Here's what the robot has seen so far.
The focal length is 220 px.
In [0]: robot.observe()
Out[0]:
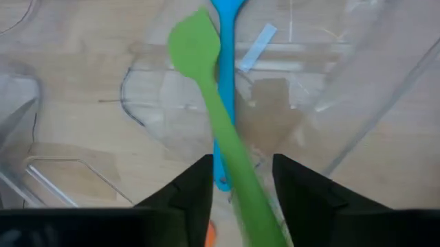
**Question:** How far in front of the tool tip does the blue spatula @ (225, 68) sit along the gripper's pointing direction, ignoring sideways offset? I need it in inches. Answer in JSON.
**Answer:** {"answer_in": 3.3}

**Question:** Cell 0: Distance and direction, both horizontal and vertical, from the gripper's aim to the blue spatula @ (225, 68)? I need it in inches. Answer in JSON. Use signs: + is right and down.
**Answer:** {"right_in": -0.3, "down_in": -1.4}

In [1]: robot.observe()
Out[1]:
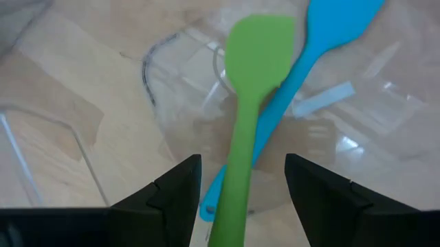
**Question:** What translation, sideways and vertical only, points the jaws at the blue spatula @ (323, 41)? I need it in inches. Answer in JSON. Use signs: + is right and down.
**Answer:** {"right_in": 2.2, "down_in": -2.2}

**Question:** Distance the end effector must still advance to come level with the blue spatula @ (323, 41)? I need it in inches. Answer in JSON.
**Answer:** {"answer_in": 2.1}

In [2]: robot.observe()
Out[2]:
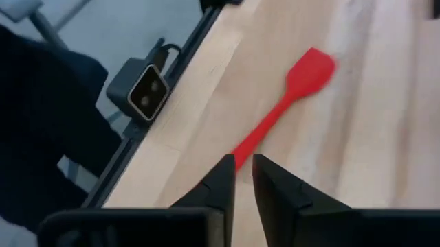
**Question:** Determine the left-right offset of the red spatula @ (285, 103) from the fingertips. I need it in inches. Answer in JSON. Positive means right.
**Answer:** {"right_in": 2.2}

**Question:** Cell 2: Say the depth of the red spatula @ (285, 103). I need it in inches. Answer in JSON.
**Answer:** {"answer_in": 8.9}

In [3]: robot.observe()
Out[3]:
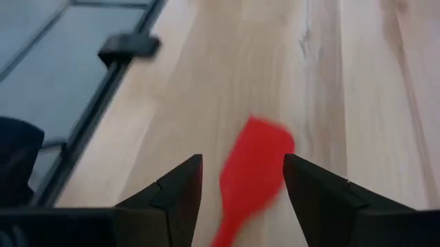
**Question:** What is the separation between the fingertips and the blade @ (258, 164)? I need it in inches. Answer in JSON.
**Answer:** {"answer_in": 1.4}

